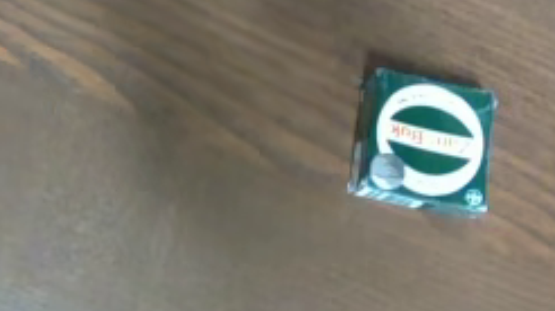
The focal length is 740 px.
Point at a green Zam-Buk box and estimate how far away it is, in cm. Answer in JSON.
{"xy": [425, 118], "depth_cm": 36.6}
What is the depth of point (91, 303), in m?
0.35
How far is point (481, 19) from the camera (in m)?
0.42
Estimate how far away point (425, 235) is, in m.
0.38
